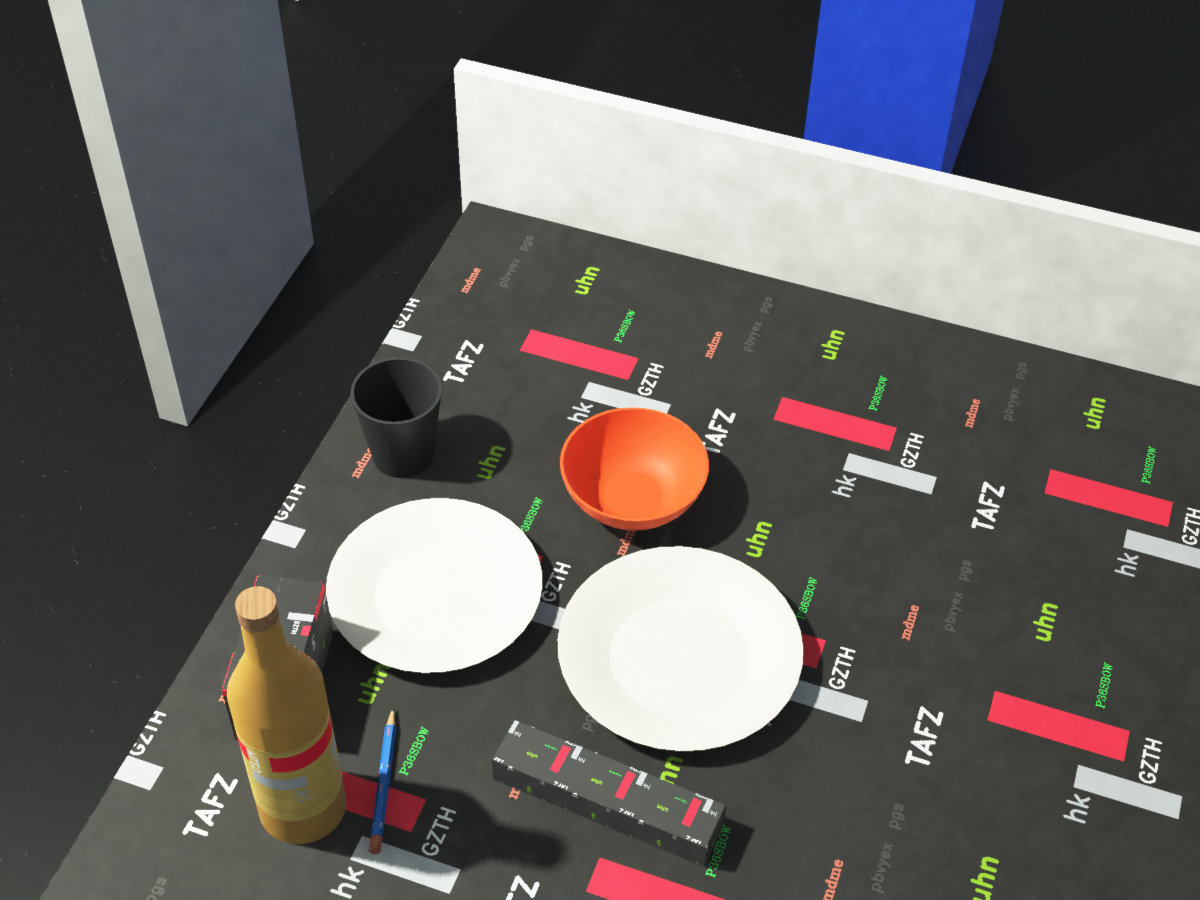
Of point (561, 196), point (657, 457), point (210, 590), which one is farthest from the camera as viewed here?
point (210, 590)

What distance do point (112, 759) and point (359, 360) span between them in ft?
2.850

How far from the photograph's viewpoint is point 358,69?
3.673 m

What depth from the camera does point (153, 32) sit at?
100.63 inches

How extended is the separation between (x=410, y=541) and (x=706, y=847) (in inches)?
17.26

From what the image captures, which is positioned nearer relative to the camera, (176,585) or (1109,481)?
(1109,481)

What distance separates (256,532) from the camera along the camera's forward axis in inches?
112.96

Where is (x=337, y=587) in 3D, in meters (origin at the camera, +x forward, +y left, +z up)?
(1.654, 0.248, -0.130)

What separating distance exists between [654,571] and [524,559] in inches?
4.93

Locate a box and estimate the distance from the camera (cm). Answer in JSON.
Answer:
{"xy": [609, 792], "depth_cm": 149.9}

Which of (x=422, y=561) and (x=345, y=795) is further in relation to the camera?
(x=422, y=561)

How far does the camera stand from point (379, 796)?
1.521 meters

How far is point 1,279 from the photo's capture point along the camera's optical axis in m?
3.248

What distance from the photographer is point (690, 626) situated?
64.94 inches

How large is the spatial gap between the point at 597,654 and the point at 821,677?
20.8cm

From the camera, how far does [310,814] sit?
1.469m

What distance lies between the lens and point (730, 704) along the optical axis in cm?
159.2

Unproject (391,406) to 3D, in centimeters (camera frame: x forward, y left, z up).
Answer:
(177.9, 21.2, 4.4)
